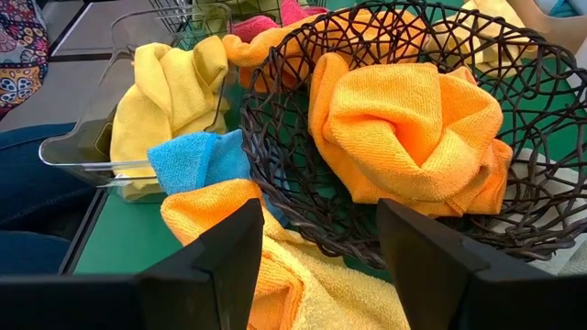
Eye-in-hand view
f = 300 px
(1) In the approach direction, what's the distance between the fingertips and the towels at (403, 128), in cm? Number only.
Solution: 14.8
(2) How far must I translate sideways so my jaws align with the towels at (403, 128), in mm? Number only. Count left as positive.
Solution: -81
